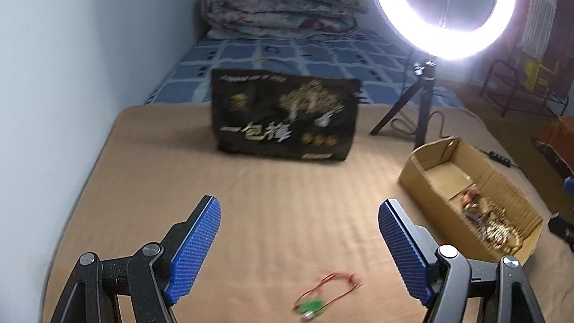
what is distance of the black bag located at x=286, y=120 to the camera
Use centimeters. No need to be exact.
39 cm

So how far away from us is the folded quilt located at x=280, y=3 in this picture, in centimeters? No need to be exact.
95 cm

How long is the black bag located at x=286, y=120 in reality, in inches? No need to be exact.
9 in

